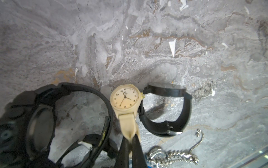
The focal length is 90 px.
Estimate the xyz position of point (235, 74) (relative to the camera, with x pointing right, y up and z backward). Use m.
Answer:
(0.160, 0.016, -0.144)

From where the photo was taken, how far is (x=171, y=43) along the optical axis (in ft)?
0.386

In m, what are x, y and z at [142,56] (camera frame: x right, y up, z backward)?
(0.013, 0.033, -0.113)

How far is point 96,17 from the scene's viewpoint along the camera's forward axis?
9.8 cm

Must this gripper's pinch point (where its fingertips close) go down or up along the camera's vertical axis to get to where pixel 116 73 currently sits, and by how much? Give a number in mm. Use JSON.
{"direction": "up", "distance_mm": 64}

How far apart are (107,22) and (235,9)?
0.567 ft

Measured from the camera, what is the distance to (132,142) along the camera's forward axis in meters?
0.080

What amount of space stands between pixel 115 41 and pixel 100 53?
0.021 meters

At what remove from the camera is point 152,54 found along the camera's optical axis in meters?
0.115

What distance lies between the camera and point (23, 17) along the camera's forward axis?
0.087m

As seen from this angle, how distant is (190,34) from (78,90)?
0.150 meters

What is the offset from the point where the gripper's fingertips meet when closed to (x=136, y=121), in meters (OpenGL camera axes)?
(0.006, 0.007, -0.028)

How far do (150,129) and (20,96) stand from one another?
0.383 ft

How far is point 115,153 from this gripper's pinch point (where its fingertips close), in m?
0.024

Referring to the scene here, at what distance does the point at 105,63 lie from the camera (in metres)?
0.106

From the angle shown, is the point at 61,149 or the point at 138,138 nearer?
the point at 138,138

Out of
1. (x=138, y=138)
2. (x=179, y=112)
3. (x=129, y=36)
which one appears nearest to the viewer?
(x=138, y=138)

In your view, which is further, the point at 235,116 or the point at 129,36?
the point at 235,116

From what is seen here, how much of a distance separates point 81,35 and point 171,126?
135 millimetres

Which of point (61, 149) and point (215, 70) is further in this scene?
point (215, 70)

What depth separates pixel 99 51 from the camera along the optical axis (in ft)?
0.338

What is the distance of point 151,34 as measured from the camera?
0.364 feet

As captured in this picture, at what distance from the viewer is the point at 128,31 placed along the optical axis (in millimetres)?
106

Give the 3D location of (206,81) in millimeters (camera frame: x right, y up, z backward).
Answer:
(109, 6, -135)

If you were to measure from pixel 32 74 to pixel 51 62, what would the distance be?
0.022 meters

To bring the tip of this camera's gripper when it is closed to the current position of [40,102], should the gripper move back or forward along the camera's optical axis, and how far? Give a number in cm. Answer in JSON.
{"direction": "back", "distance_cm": 1.8}

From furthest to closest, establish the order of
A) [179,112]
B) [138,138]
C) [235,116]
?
[235,116] > [179,112] > [138,138]
